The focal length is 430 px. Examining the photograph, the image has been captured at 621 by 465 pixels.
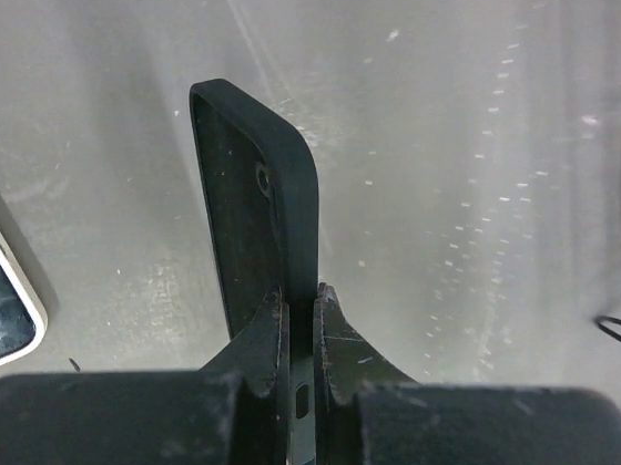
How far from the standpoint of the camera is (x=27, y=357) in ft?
0.66

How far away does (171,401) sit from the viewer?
33 millimetres

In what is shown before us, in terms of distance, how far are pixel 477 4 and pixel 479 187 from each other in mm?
104

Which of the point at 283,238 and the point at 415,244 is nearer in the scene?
the point at 283,238

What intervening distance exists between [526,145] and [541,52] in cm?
5.5

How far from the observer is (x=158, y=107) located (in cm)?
19.5

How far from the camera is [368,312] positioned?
0.884 feet

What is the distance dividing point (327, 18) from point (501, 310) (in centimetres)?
23.0

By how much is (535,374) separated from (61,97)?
14.72 inches

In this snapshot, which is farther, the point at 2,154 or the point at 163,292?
the point at 163,292

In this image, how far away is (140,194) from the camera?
20.1 centimetres

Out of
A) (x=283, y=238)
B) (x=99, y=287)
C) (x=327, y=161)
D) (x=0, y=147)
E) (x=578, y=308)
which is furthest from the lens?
(x=578, y=308)

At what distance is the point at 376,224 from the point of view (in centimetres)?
25.4

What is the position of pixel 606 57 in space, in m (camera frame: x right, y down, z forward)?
(0.191, -0.114, 0.283)

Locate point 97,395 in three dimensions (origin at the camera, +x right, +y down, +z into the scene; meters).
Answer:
(-0.017, 0.013, 0.033)

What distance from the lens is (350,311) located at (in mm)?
264

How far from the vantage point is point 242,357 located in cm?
8.5

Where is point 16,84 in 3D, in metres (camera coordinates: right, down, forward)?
(-0.120, -0.060, 0.173)

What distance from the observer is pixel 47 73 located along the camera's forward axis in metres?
0.18

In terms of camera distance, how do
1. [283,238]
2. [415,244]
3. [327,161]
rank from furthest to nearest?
[415,244]
[327,161]
[283,238]

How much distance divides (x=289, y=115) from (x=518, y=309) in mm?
224

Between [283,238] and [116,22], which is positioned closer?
[283,238]

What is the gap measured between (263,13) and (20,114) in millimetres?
114
